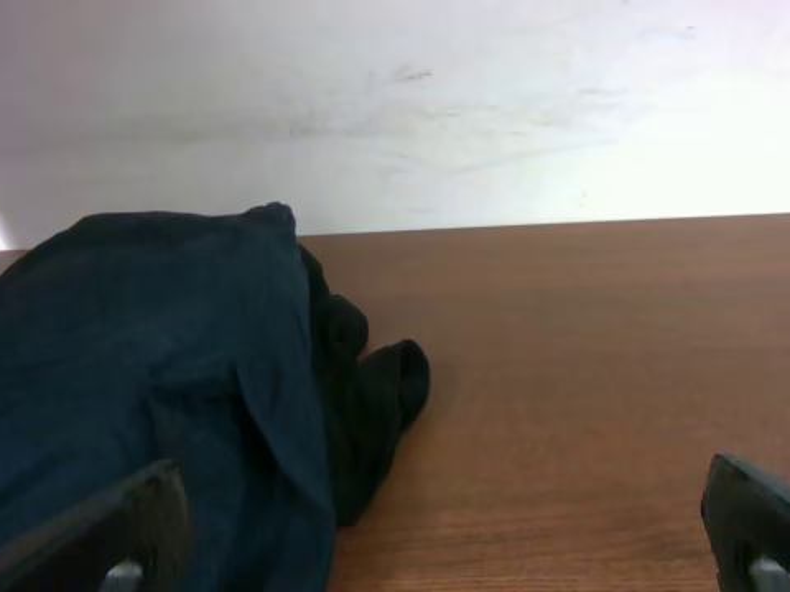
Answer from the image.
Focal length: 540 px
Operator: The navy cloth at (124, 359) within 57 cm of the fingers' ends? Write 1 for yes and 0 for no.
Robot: 1
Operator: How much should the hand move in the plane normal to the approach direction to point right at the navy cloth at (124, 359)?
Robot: 18.8 cm to the left and 9.5 cm down
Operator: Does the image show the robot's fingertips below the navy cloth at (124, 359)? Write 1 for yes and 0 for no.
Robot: 1
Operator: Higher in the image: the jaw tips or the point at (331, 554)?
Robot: the jaw tips
